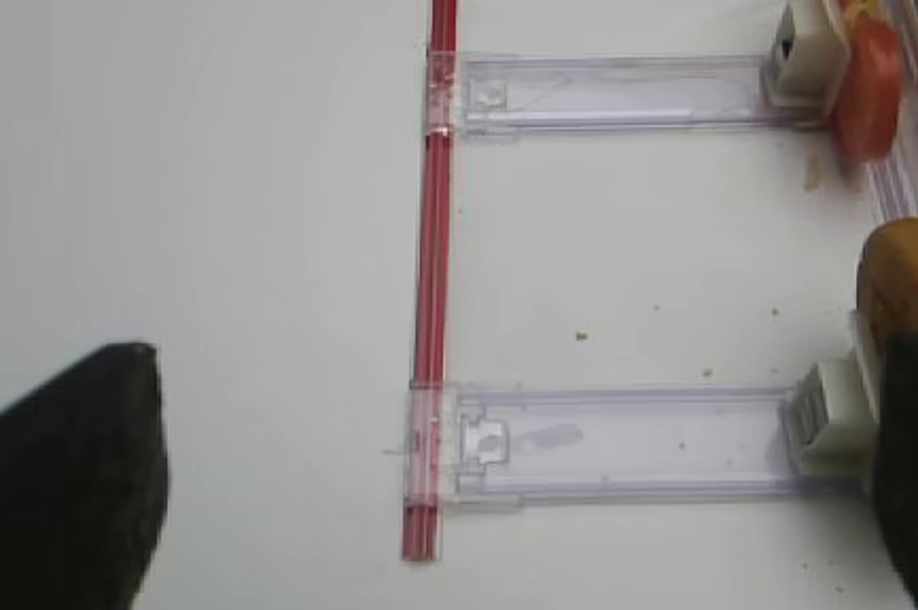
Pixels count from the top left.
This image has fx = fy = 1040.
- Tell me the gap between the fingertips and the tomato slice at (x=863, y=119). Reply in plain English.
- Straight-line range from the fingertips to the tomato slice at (x=863, y=119): 0.25 metres.
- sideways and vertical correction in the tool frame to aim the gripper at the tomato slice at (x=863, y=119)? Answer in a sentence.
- In the gripper's frame, pointing the fingers straight at the tomato slice at (x=863, y=119) calls for a shift of 0.12 metres to the right and 0.04 metres down.
